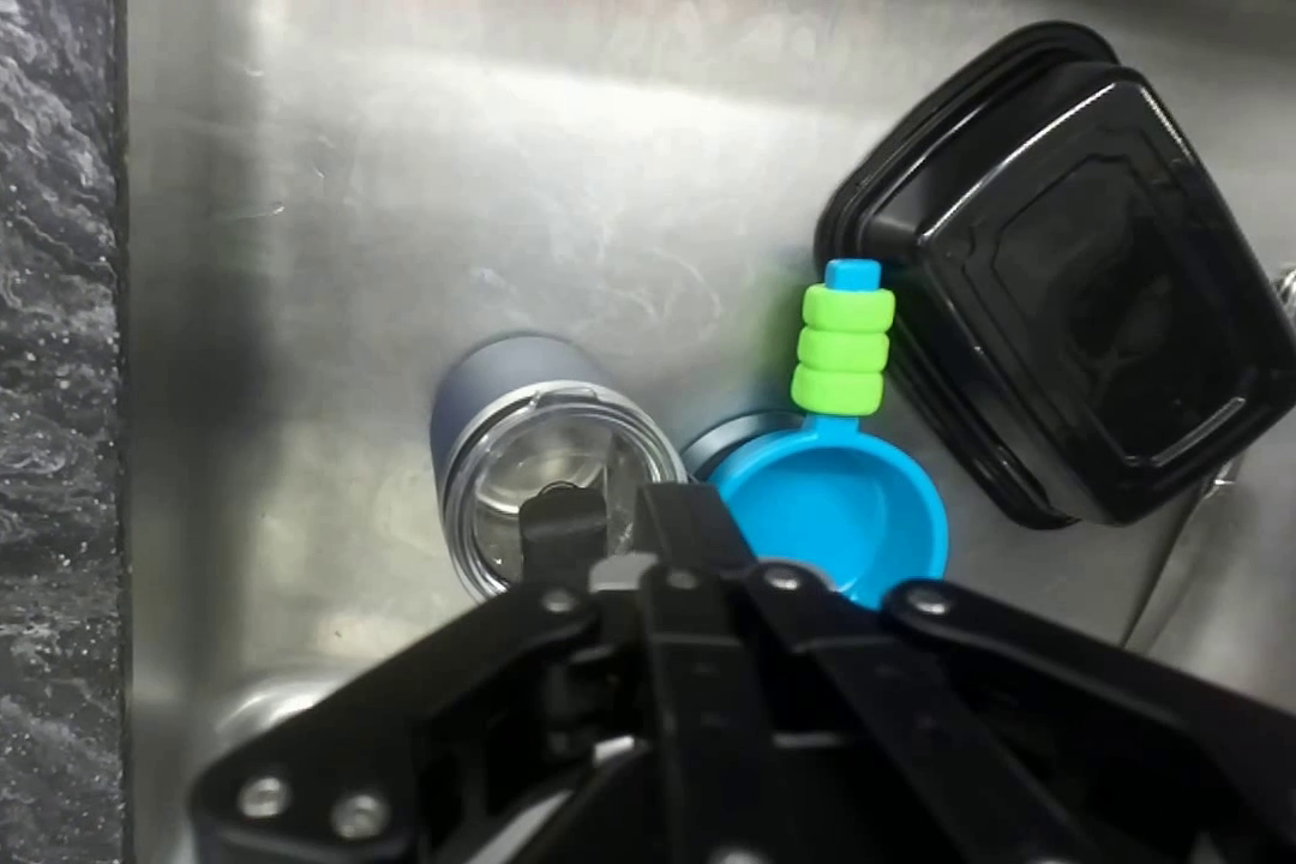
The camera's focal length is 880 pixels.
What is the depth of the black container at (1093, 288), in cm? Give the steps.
Physical size ≈ 21.7 cm
Opposite edges: (931, 92), (1188, 490)
Size in the image = √((1188 − 931)² + (490 − 92)²) = 474 px
Depth = focal length × physical size / size in the image = 880 × 21.7 / 474 = 40.3 cm
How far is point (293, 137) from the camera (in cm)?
36.0
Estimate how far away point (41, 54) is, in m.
0.222
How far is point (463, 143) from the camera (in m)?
0.368
